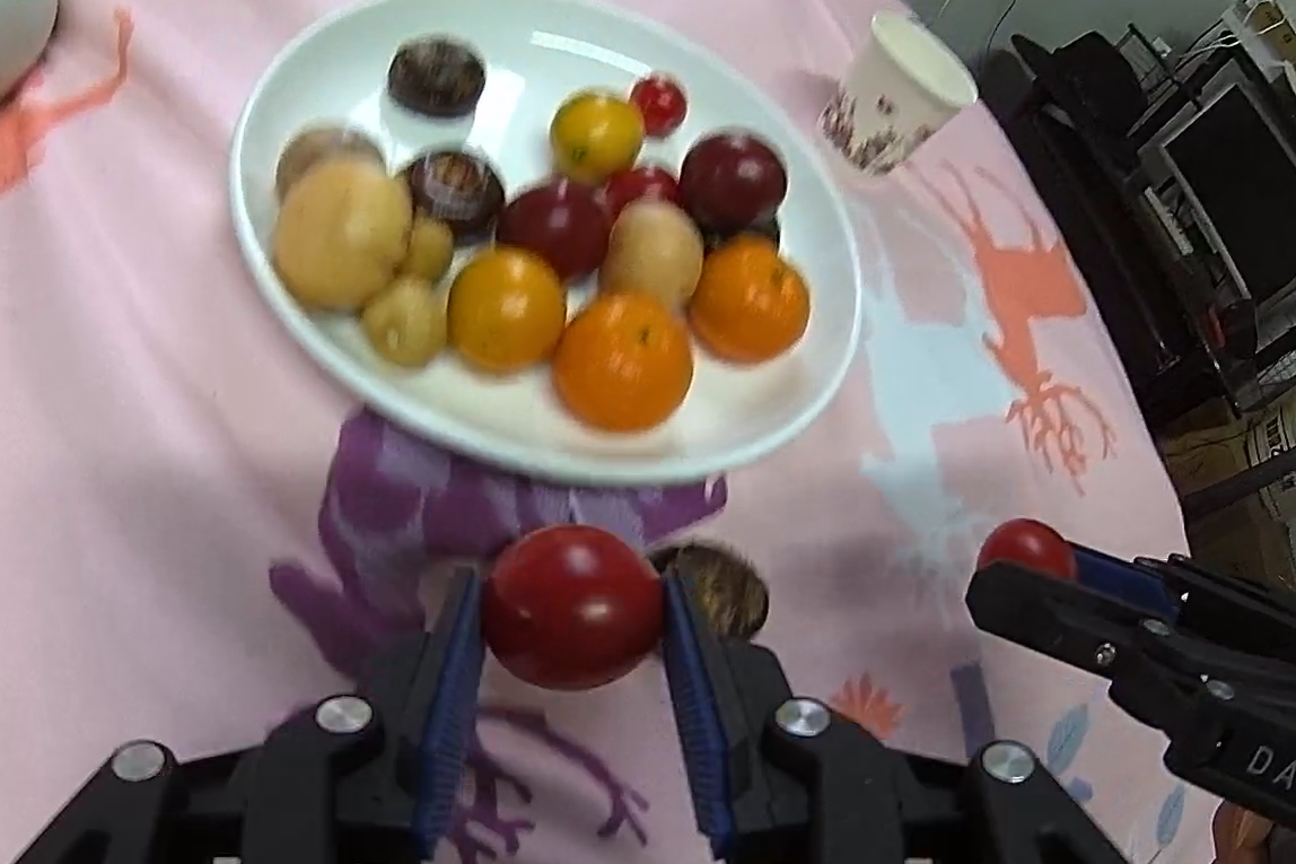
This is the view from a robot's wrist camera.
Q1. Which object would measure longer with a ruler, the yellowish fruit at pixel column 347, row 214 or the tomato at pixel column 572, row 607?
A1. yellowish fruit

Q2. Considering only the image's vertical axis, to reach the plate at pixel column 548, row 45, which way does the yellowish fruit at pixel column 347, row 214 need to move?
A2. up

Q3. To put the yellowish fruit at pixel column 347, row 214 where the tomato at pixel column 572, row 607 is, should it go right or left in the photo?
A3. right

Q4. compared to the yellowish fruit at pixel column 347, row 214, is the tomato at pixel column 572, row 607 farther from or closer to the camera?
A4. closer

